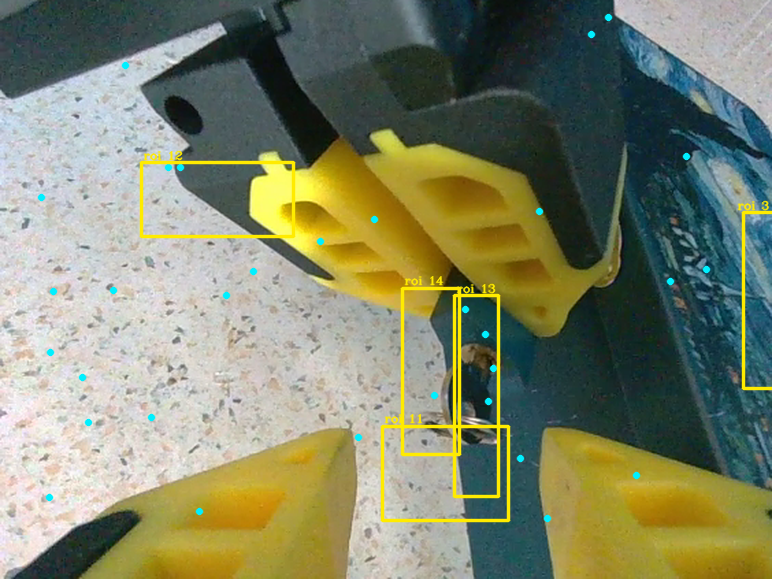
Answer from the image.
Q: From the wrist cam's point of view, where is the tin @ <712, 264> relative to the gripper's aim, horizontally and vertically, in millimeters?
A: Right by 63 mm, up by 15 mm
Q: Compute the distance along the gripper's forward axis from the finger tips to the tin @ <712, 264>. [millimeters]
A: About 44 mm
